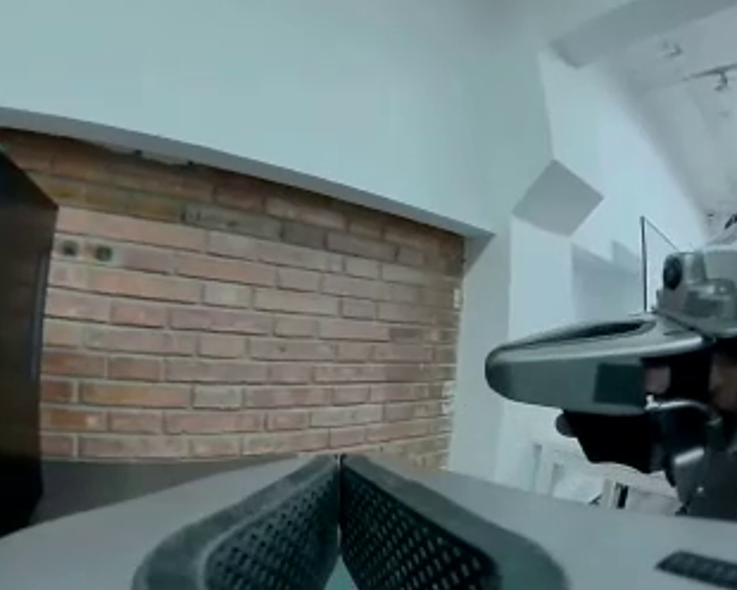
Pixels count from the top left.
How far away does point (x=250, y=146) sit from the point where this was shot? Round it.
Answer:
about 69 cm
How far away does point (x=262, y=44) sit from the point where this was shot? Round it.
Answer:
about 70 cm
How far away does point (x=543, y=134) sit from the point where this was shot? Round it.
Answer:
about 102 cm
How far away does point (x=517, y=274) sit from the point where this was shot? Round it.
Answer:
about 112 cm
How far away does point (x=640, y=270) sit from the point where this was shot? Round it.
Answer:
about 204 cm
